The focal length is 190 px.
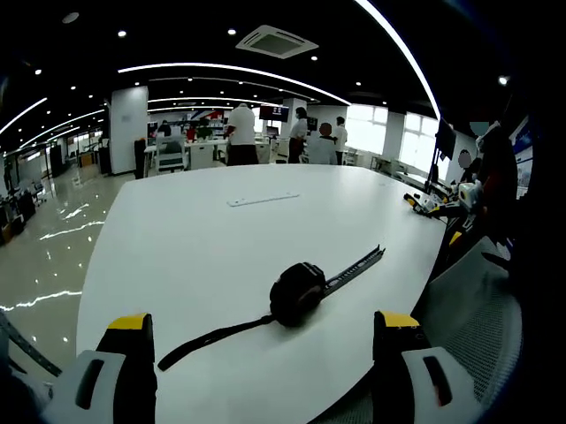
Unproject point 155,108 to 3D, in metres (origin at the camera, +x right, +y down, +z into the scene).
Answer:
(-4.062, -3.970, 4.591)

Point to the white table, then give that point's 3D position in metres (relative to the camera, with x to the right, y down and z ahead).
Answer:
(177, 246), at (-0.226, 0.055, 0.398)

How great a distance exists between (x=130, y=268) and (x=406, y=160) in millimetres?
6062

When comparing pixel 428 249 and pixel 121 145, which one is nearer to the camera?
pixel 428 249

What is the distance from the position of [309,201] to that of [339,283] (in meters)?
0.415

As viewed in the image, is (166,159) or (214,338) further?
(166,159)

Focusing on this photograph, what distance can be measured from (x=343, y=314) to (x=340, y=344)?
0.202 feet

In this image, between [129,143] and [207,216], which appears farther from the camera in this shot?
[129,143]

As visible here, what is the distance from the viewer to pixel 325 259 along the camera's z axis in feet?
1.327

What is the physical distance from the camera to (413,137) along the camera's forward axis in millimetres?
3850

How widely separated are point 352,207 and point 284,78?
512.8cm

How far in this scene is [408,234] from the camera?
1.741 feet

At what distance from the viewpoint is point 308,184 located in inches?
35.48

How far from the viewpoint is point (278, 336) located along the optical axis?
240 millimetres

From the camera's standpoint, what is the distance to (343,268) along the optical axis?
377 mm

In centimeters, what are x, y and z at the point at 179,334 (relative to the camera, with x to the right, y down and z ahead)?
(-14.0, 16.5, 21.8)

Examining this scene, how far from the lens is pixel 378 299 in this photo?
29.8 cm

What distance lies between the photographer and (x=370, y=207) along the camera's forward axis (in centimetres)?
71.5
